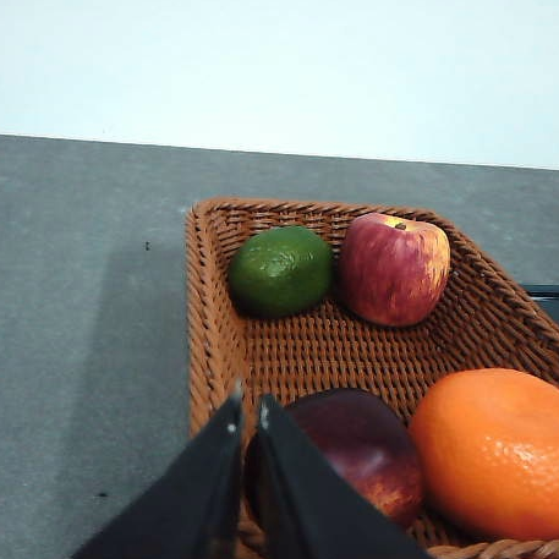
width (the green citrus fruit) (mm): 69
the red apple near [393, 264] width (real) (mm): 67
